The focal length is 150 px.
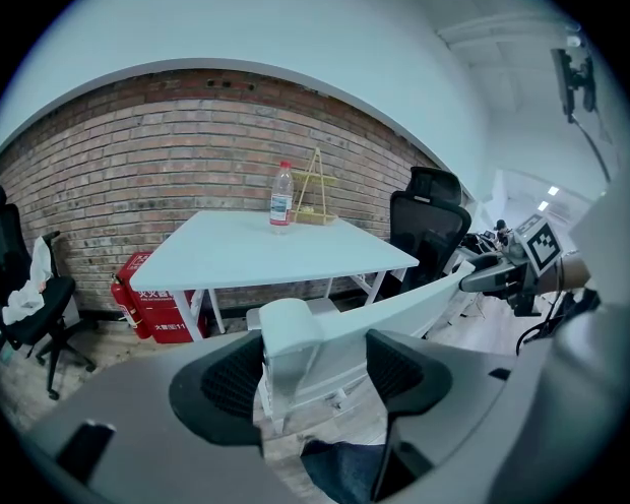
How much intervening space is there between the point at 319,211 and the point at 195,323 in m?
0.749

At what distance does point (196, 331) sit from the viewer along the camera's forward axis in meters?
0.381

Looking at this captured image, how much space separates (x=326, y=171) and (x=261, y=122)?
0.428 metres

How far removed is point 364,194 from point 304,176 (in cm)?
56.0

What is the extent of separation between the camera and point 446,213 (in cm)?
61.9

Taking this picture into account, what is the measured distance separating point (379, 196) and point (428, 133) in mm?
649

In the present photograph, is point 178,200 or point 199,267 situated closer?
point 199,267

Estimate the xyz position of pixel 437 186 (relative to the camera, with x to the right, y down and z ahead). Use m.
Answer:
(0.615, -0.333, 0.625)

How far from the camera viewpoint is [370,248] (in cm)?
53.8

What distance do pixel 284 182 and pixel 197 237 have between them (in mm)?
297

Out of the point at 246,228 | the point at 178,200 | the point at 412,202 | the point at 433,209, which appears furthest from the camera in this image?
the point at 412,202

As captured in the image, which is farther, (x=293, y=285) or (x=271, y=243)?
(x=293, y=285)

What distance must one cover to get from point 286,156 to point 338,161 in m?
0.314

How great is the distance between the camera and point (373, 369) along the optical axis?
7.5 centimetres

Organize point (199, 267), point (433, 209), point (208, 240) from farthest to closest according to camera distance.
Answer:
point (433, 209) > point (208, 240) > point (199, 267)

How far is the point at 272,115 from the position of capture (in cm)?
58.9

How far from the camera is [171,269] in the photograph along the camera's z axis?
23.0 cm

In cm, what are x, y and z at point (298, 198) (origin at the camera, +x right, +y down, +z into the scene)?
(-9.1, -29.2, 81.4)

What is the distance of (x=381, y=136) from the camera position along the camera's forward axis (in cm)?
85.2

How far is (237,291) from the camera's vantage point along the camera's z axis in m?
0.913

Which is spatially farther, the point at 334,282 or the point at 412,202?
the point at 334,282

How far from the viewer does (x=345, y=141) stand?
0.789m

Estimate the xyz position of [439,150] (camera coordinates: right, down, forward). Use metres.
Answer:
(1.046, -0.858, 0.955)
